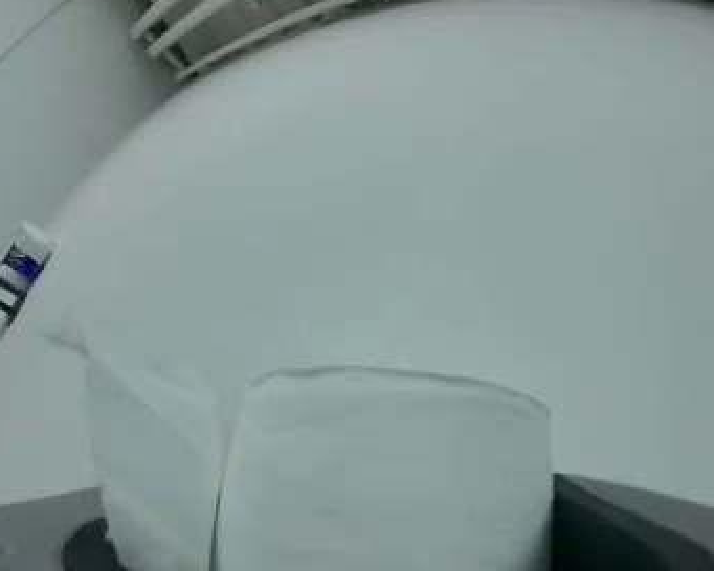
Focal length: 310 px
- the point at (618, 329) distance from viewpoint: 14.5 centimeters.
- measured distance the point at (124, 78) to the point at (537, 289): 256.5 centimeters.
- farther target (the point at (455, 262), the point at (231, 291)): The point at (231, 291).
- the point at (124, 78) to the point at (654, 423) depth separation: 152.5 centimeters.
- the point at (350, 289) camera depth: 23.1 centimeters.
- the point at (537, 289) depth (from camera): 17.9 centimeters.
